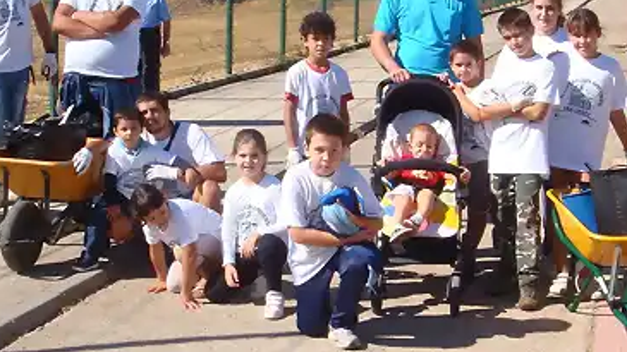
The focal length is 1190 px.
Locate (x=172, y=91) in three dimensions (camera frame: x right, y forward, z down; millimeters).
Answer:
(-1679, 14260, -1004)

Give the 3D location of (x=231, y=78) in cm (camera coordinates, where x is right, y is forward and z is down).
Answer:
(-111, 1607, -132)

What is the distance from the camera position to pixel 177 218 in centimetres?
626

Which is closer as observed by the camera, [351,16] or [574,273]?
[574,273]

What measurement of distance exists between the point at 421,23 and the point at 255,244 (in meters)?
1.82

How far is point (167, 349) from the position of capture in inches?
222

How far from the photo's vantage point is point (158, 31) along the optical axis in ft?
31.7

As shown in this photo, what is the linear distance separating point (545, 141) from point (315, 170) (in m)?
1.28

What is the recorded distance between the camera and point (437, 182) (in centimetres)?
639

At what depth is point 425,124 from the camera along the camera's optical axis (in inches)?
258

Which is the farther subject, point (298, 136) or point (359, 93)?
point (359, 93)

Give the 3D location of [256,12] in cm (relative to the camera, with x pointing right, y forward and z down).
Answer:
(-89, 1864, -255)

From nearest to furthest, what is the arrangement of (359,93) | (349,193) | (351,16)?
(349,193), (359,93), (351,16)

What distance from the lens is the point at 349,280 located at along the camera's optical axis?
5.65m

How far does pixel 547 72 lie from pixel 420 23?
111 centimetres

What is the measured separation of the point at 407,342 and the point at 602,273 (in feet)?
3.37

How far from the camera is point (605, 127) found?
6633mm

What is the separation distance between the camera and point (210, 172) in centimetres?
660

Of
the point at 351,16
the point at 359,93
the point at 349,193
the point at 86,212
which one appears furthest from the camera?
the point at 351,16

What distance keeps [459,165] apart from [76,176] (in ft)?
6.83

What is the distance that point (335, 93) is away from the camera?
6862mm

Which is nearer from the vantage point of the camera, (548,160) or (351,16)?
(548,160)

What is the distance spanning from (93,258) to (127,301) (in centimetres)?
48
